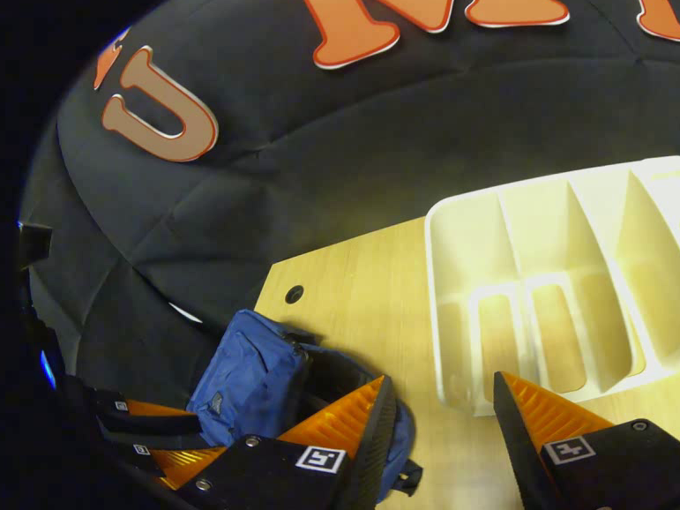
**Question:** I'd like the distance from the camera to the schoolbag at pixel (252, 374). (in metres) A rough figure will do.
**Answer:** ~0.38 metres

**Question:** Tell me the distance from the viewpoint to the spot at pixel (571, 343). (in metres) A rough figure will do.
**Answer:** ~0.24 metres

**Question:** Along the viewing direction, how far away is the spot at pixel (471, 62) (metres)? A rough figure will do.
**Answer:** ~0.26 metres

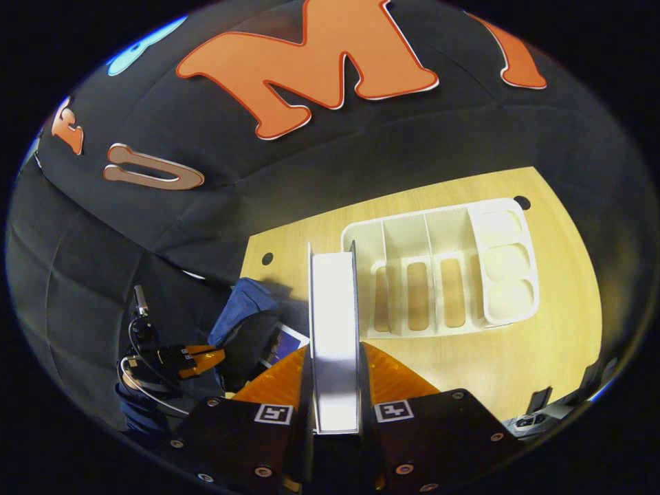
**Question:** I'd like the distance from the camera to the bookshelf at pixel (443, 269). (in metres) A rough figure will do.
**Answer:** ~0.47 metres

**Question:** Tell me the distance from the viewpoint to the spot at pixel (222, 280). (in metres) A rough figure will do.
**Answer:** ~0.99 metres

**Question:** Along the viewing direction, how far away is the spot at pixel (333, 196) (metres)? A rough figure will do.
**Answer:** ~0.62 metres

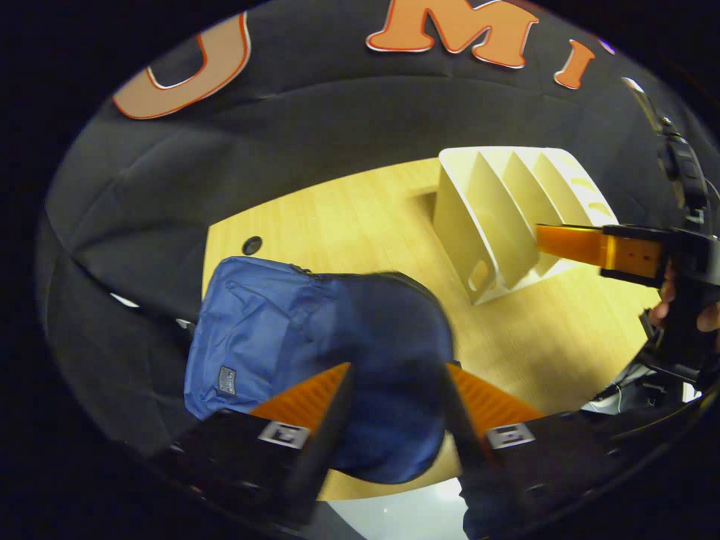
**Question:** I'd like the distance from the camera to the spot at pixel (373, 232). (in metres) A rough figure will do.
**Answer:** ~0.51 metres

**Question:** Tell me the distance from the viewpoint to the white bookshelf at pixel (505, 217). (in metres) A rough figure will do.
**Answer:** ~0.35 metres

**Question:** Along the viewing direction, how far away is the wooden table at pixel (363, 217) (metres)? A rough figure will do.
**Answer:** ~0.54 metres

